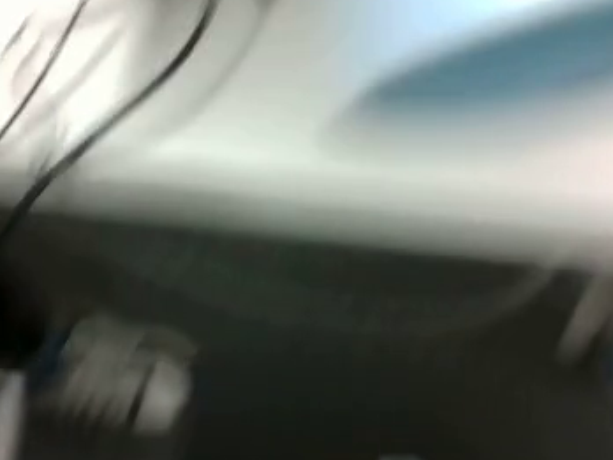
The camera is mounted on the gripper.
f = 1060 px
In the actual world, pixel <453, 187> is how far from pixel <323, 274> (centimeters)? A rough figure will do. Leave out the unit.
7
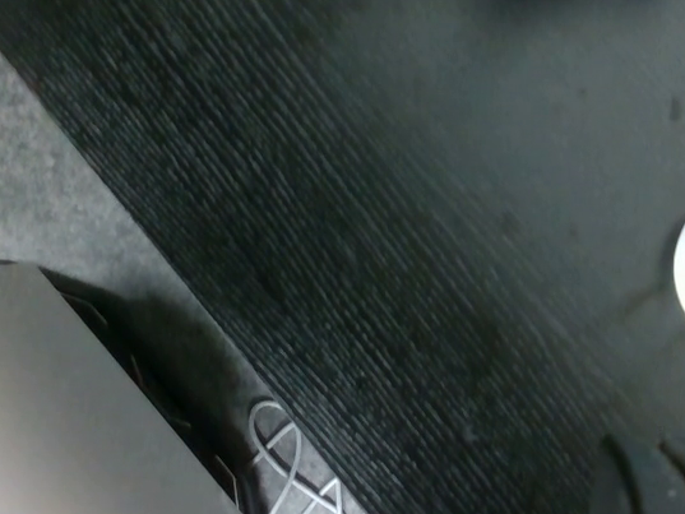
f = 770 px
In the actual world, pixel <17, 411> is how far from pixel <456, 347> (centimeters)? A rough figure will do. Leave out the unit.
43
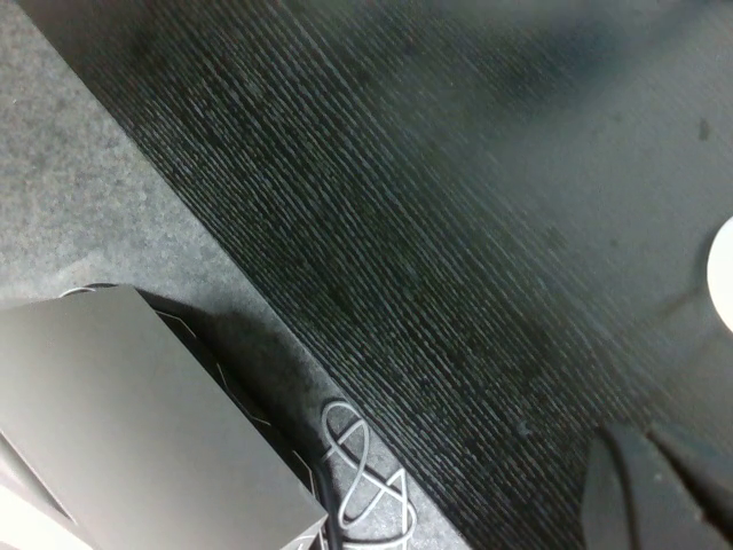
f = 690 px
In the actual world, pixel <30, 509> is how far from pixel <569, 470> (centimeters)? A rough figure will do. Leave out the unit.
35
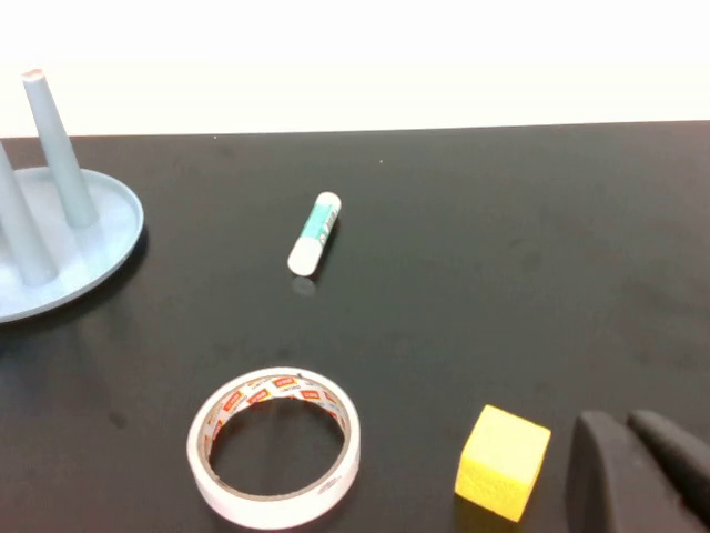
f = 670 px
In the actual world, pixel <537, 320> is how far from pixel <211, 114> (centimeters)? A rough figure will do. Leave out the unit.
42
